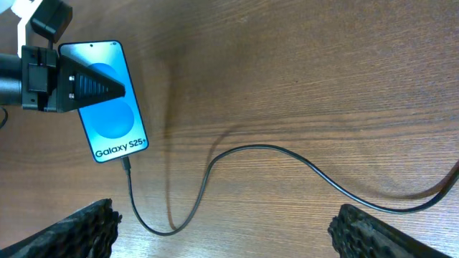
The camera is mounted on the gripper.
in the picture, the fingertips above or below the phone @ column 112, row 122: below
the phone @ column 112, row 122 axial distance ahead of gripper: 21.5 cm
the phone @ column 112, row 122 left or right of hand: left
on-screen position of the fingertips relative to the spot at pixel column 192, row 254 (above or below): above
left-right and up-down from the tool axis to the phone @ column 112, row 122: 15.7 cm left and 5.2 cm down
